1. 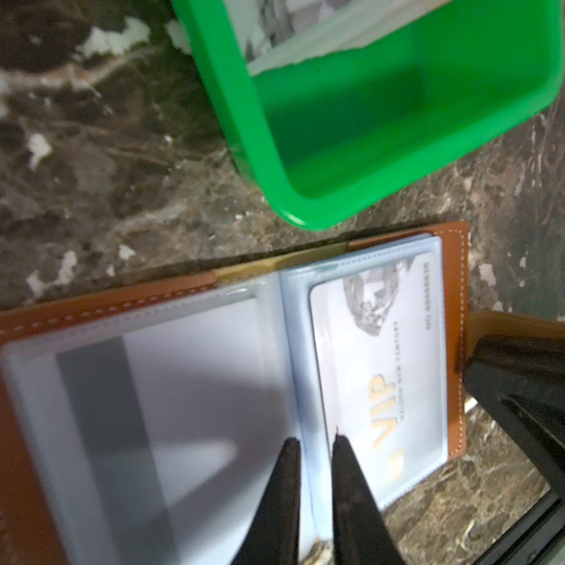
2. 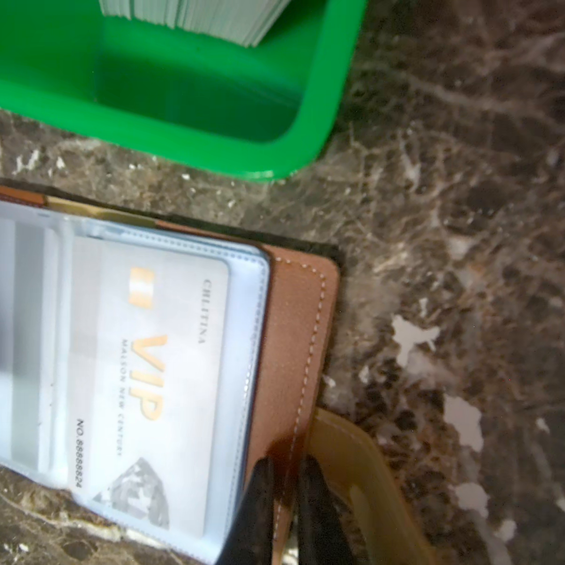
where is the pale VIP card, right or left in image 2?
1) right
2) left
2)
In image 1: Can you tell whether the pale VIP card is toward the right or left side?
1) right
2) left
1)
